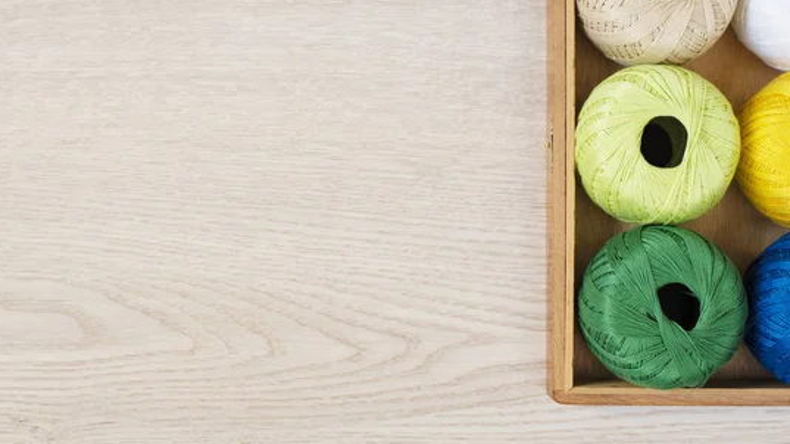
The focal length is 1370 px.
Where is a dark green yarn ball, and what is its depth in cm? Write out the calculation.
Pixel: (662, 308)
Endpoints: (584, 274), (740, 341)
Apparent size = √((740 − 584)² + (341 − 274)²) = 170 px
True size ≈ 7.7 cm
Depth = focal length × true size ÷ apparent size = 1370 × 7.7 ÷ 170 = 62.1 cm
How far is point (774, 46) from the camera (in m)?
0.639
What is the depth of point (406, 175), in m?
0.674
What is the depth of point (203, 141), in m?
0.674
